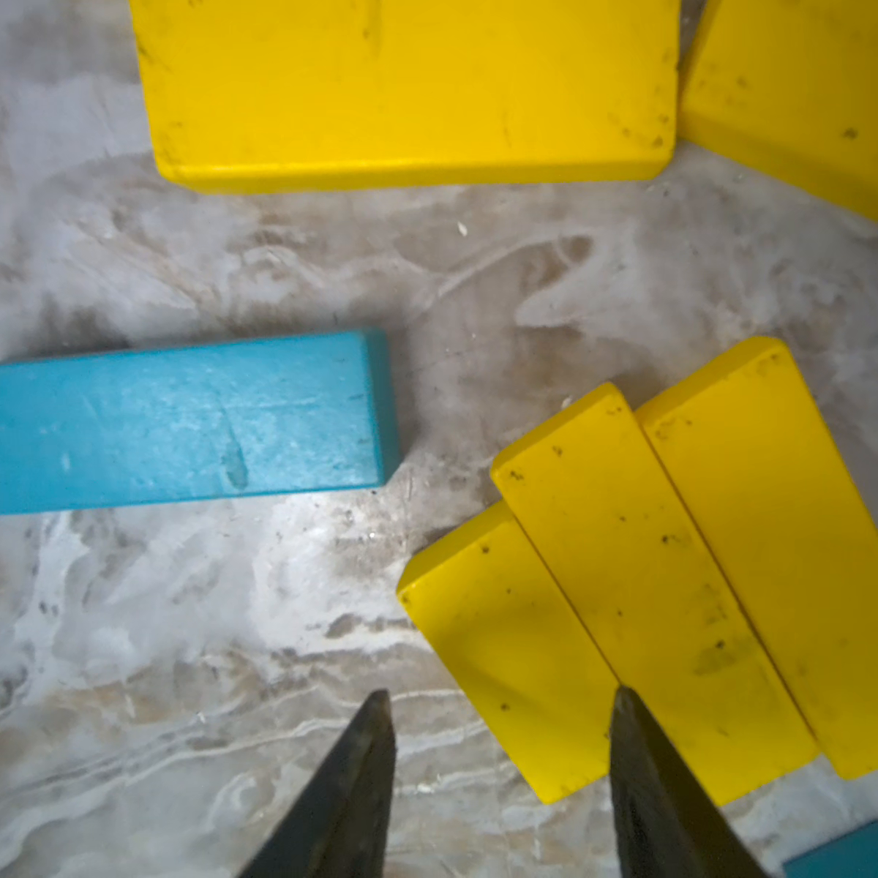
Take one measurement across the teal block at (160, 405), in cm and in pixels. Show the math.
Real span ≈ 2.8 cm
Endpoints: (156, 350), (169, 501)
Span in pixels = √((169 - 156)² + (501 - 350)²) = 152 px
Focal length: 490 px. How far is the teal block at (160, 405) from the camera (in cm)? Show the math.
Distance = focal length × real span / span in pixels = 490 × 2.8 / 152 = 9.0 cm
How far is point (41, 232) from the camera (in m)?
0.104
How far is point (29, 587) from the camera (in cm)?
12.3
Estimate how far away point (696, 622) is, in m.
0.103
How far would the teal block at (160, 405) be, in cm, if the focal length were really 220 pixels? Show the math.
Distance = focal length × real span / span in pixels = 220 × 2.8 / 152 = 4.1 cm
